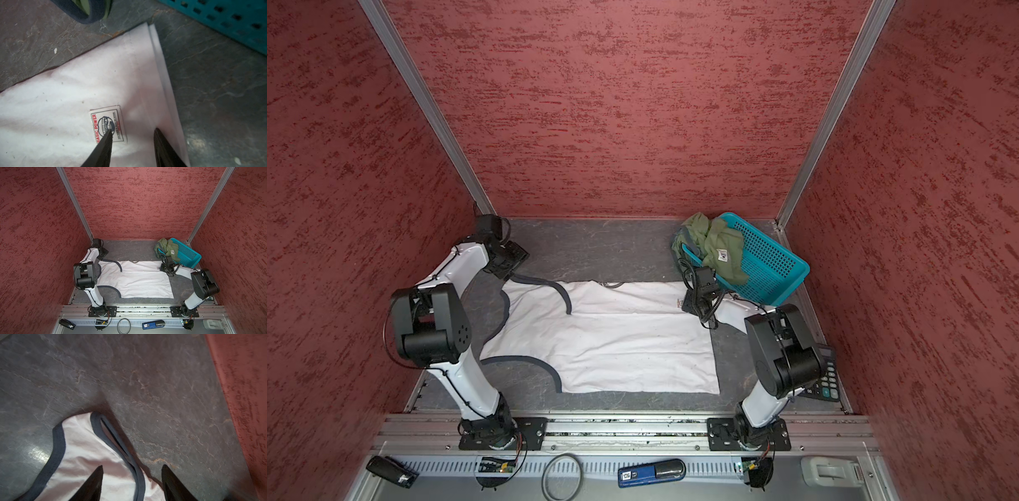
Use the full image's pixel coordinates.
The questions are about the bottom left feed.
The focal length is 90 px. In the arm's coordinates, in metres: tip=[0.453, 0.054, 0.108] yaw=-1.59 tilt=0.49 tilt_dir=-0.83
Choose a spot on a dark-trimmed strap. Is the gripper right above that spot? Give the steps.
Dark-trimmed strap: pixel (95, 420)
Where the gripper would land: (113, 439)
Gap right in the picture ≈ -0.031 m
Gap up in the picture ≈ 0.035 m
Picture right, in the arm's axes = (cos(yaw), sin(yaw)) = (cos(-1.59), sin(-1.59)) = (-0.019, -1.000)
Picture up, in the arm's axes = (-sin(yaw), cos(yaw)) = (1.000, -0.019)
Move = gap right * picture right + gap up * picture up = -0.031 * (-0.019, -1.000) + 0.035 * (1.000, -0.019) = (0.036, 0.030) m
Target = tip + move = (0.453, 0.054) + (0.036, 0.030) = (0.489, 0.084) m
Distance to move = sqrt(0.036^2 + 0.030^2) = 0.047 m
Lined up (within 0.02 m)? 0.047 >= 0.02, so no
